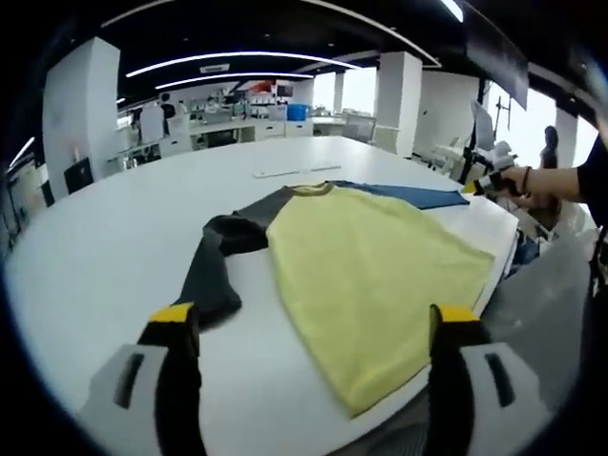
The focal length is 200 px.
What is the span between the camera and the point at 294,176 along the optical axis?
574 millimetres

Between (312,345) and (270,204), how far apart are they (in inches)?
11.50

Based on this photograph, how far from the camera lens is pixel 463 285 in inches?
8.81

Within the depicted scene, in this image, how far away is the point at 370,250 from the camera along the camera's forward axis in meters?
0.300

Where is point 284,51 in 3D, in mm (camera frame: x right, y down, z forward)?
(-566, -4622, 3778)

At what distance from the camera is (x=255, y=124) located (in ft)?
7.191

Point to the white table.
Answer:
[113,247]

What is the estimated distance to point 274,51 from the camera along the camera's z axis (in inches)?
144.15

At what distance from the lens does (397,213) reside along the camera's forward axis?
15.55 inches

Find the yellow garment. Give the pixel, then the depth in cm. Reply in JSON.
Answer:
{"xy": [370, 266], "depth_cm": 27.1}

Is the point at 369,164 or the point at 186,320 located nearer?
the point at 186,320

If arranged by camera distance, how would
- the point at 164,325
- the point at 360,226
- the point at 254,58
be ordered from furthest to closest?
the point at 254,58 > the point at 360,226 > the point at 164,325

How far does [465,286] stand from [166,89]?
770.9 centimetres

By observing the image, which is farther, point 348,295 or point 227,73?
point 227,73

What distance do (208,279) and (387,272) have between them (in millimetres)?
239

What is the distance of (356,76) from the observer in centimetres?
491.2

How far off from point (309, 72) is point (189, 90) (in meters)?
4.361

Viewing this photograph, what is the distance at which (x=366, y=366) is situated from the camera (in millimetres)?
151

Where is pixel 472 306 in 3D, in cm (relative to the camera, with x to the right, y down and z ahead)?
(23.4, 11.3, 19.1)
